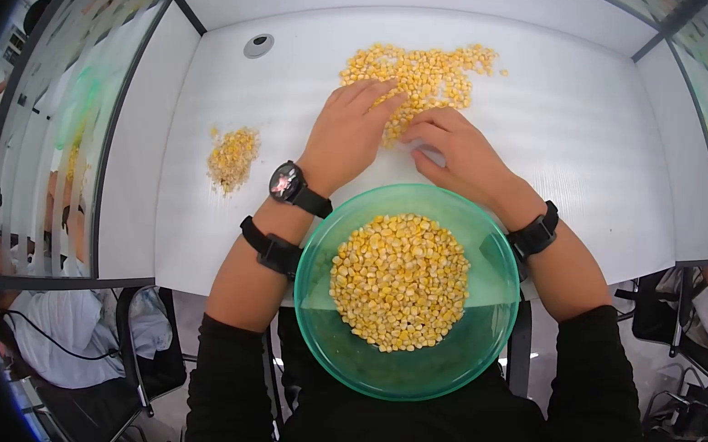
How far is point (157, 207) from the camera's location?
39.4cm

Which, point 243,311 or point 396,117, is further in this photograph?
point 396,117

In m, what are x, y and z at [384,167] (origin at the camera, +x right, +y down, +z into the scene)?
(0.039, -0.071, 0.360)

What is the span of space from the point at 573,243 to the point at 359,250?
0.267m

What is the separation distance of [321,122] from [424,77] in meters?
0.174

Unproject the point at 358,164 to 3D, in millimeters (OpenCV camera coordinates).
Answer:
(4, -64, 315)

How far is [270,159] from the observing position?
38.1 cm

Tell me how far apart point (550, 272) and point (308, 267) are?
276mm

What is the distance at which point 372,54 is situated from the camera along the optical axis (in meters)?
0.374

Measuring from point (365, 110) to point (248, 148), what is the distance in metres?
0.187

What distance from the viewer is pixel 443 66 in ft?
1.183

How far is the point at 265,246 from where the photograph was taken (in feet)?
0.978

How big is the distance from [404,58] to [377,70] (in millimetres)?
48

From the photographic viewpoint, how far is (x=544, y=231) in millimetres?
267

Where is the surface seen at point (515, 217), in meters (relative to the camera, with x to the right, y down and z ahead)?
(0.183, -0.002, 0.282)

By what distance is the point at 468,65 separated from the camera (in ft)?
1.176

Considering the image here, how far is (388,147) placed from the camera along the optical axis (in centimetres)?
36.0

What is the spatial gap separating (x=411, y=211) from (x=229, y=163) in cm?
26.8

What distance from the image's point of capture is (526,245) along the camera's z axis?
289mm
